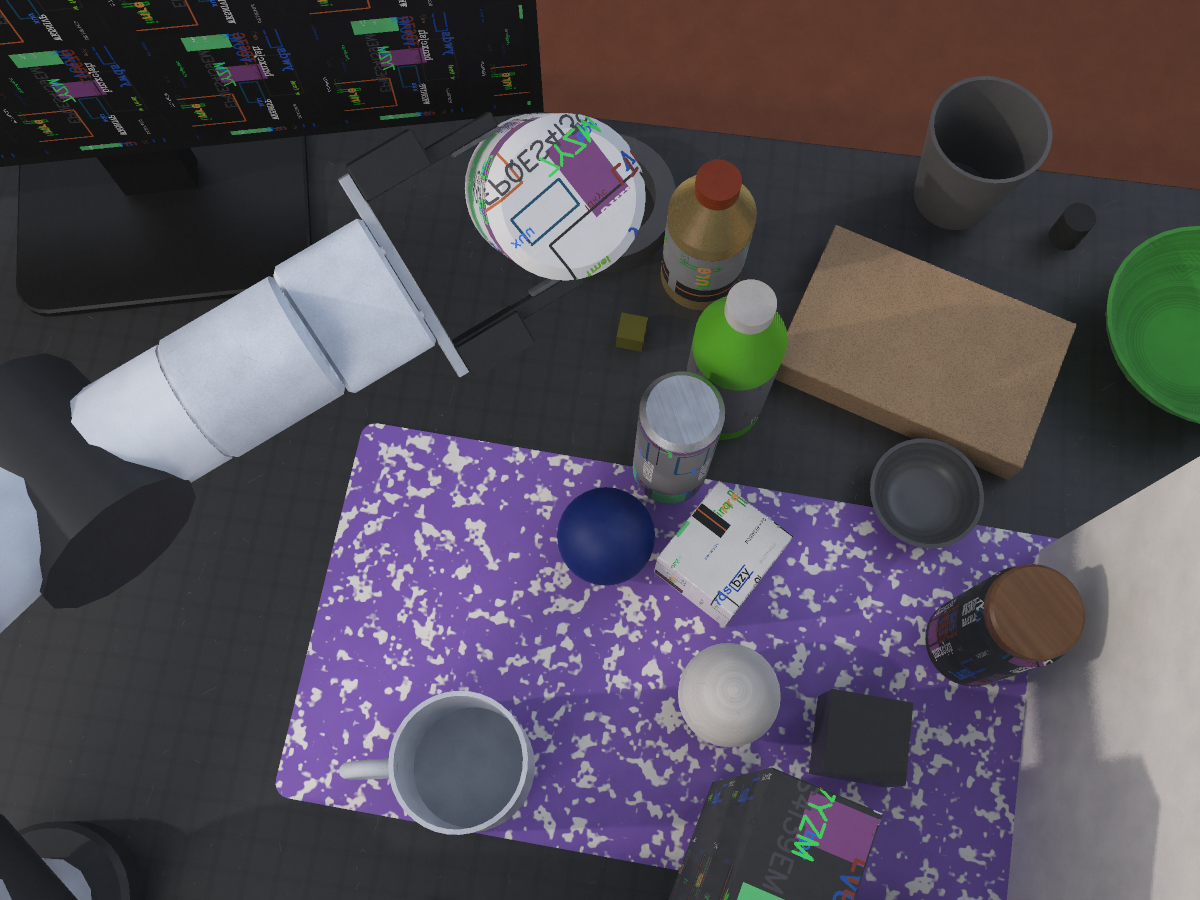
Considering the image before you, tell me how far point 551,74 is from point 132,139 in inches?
50.03

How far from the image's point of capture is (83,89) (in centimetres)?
76.2

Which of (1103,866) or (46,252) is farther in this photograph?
(46,252)

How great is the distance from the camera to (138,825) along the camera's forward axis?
0.783 meters

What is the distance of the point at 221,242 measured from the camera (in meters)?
0.896

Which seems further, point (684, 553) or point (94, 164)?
point (94, 164)

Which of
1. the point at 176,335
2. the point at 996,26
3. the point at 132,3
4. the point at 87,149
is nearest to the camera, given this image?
the point at 176,335

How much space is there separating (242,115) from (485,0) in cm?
19.8

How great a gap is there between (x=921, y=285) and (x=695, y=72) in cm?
124.8

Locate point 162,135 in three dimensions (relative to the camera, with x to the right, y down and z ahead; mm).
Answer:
(-303, -218, 821)

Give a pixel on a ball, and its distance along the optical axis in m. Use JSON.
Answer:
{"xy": [729, 695], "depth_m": 0.743}

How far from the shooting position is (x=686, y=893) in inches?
26.58

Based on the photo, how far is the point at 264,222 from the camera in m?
0.901

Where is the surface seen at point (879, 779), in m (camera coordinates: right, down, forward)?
(0.175, 0.206, 0.743)

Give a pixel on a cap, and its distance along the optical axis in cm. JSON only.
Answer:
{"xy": [1072, 226], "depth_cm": 88.0}

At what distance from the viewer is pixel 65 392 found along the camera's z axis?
530mm

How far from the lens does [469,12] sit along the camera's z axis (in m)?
0.736

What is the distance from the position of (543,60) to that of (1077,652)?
1.544 meters

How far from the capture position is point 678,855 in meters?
0.778
